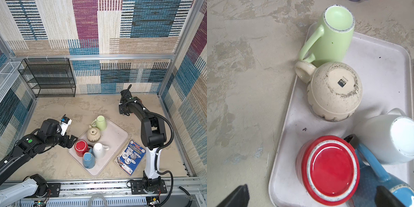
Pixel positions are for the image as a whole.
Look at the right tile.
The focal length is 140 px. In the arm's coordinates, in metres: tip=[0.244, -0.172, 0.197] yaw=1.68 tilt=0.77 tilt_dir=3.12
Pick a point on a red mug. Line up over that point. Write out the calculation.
Red mug: pixel (329, 168)
Spot straight below the gripper: (300, 161)
Offset right in the picture ~ 0.038 m
Offset up in the picture ~ -0.008 m
Picture right, in the arm's axes = (cos(yaw), sin(yaw)) = (cos(1.68), sin(1.68)) = (-0.109, 0.994)
Picture up, in the arm's axes = (-sin(yaw), cos(yaw)) = (-0.994, -0.109)
Move = offset right * picture right + offset up * picture up = 0.038 * (-0.109, 0.994) + (-0.008) * (-0.994, -0.109) = (0.004, 0.039) m
Goal = tip + move = (0.244, -0.172) + (0.004, 0.039) = (0.248, -0.133) m
Distance to move = sqrt(0.004**2 + 0.039**2) = 0.039 m
Lined up before moving (within 0.02 m)? 0.039 >= 0.02, so no
